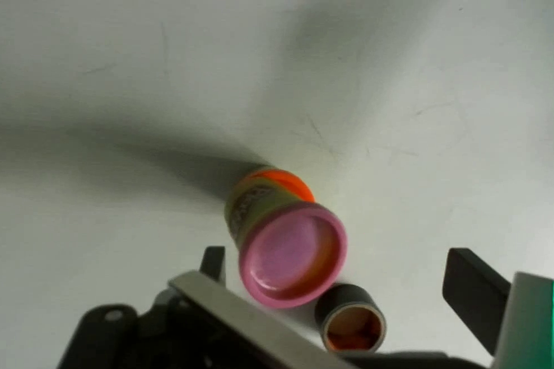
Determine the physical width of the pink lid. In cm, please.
5.0 centimeters

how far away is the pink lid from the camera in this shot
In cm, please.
18.6 centimeters

